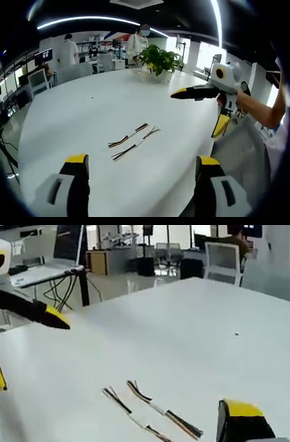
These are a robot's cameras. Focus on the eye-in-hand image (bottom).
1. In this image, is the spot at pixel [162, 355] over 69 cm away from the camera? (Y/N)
N
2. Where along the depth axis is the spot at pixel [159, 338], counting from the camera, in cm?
47.9 cm
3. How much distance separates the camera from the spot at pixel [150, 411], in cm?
27.5 cm
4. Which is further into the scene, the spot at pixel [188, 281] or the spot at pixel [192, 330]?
The spot at pixel [188, 281]
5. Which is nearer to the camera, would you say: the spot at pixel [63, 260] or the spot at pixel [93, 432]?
The spot at pixel [93, 432]
